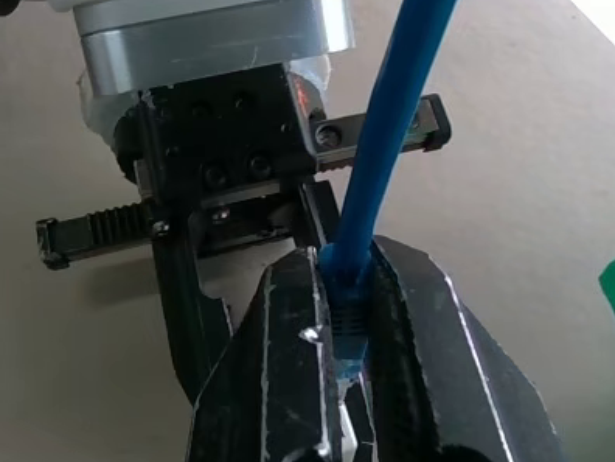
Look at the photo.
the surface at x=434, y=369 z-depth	6.6 centimeters
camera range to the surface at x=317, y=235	15.6 centimeters
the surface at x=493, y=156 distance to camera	21.1 centimeters
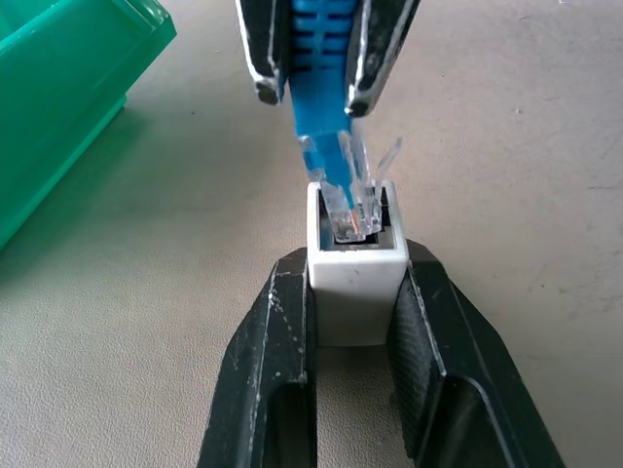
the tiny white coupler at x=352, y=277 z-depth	7.2 centimeters
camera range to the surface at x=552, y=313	9.1 centimeters
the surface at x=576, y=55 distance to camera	16.1 centimeters
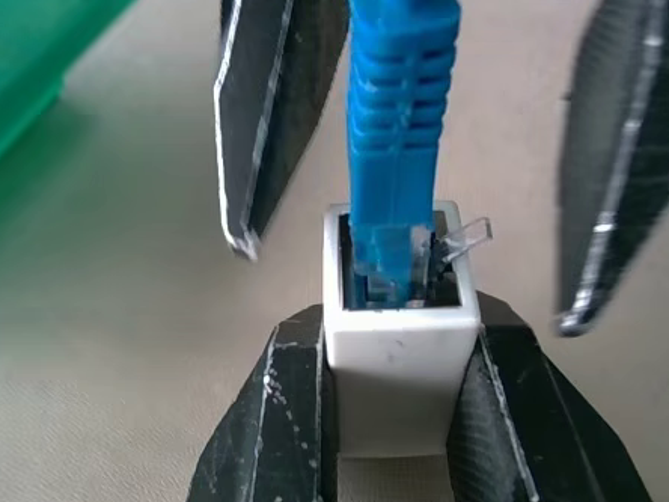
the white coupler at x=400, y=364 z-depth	7.4 centimeters
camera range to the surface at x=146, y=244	12.2 centimeters
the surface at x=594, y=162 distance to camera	6.8 centimeters
